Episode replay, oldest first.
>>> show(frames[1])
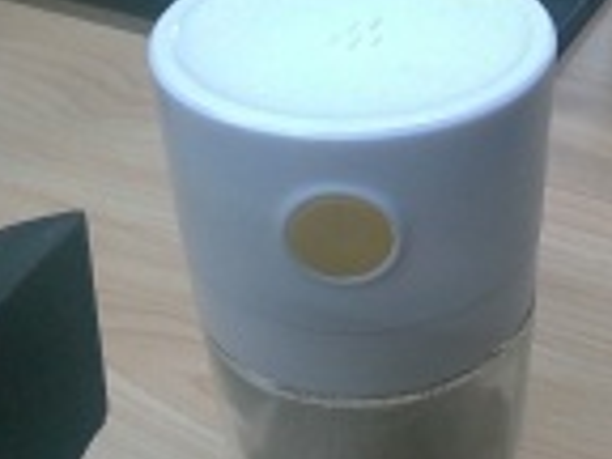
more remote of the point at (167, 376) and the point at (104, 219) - the point at (104, 219)
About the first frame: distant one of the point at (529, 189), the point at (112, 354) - the point at (112, 354)
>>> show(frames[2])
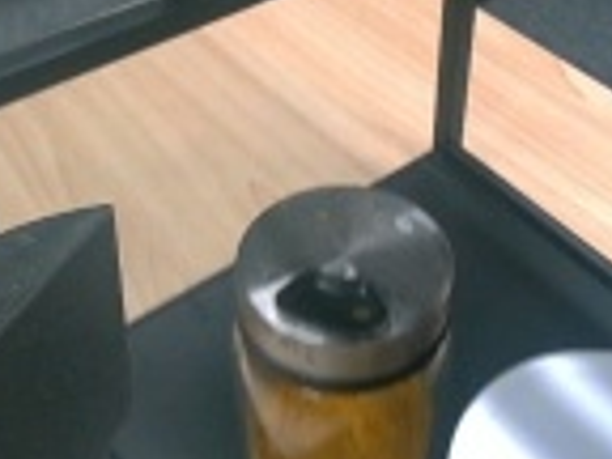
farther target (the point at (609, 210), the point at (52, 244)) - the point at (609, 210)
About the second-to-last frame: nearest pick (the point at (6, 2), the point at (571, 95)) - the point at (571, 95)
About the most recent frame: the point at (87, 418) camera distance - 3.7 inches
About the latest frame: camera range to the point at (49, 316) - 3.3 inches
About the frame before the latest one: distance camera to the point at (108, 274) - 13.6 inches
